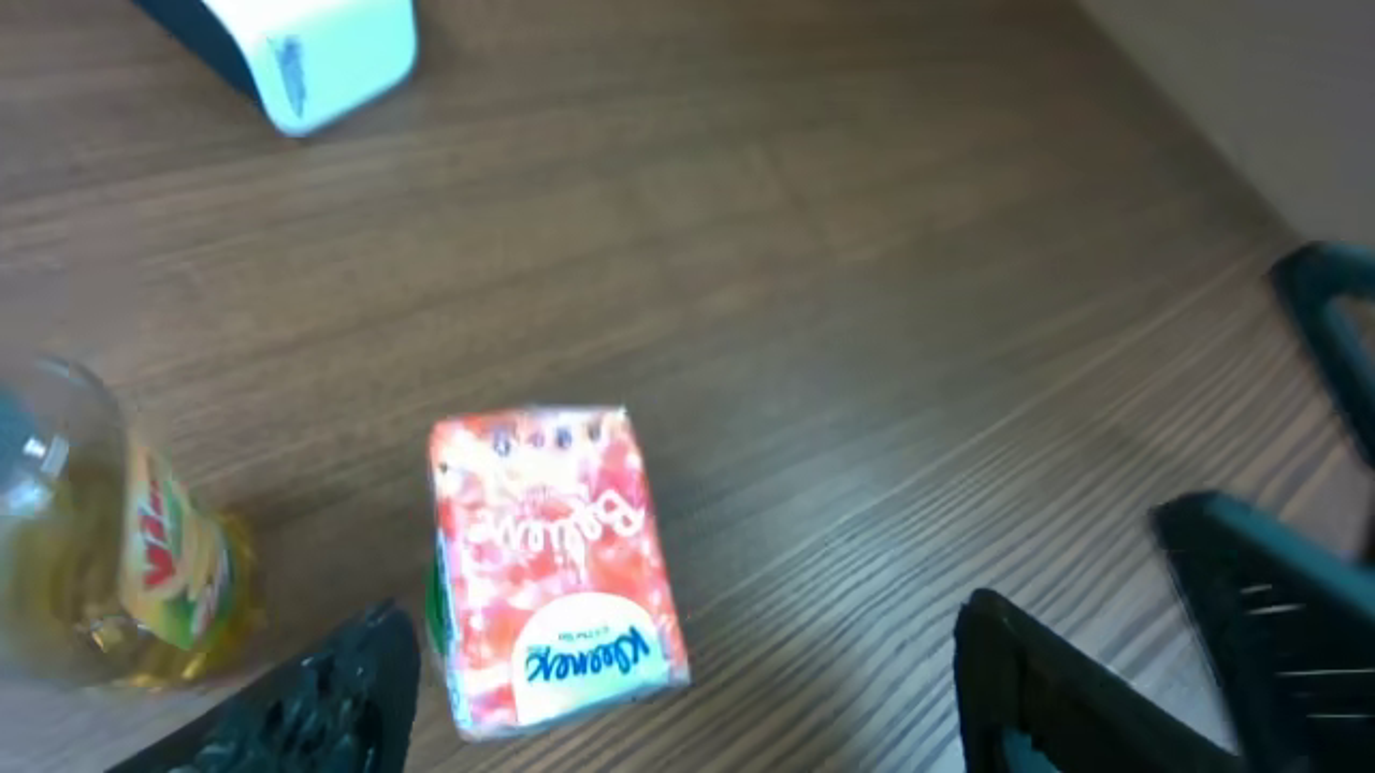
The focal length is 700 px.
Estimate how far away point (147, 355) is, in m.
0.265
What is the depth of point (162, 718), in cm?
21.9
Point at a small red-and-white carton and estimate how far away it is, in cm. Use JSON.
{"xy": [555, 578], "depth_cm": 16.8}
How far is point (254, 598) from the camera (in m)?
0.241
